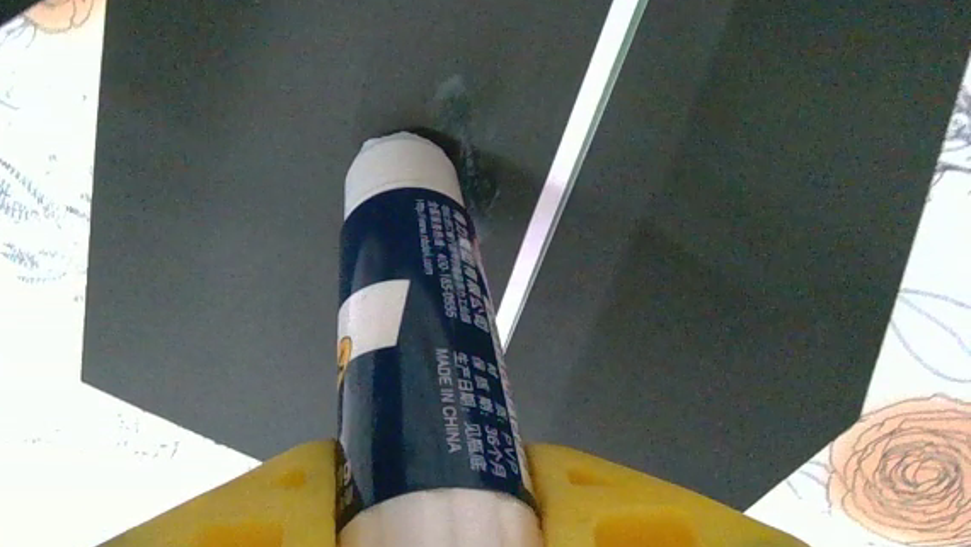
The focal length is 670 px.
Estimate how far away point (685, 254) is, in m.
0.134
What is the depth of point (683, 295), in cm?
13.7
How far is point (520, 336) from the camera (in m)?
0.149
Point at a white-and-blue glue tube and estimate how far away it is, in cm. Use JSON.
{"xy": [435, 508], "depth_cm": 7.0}
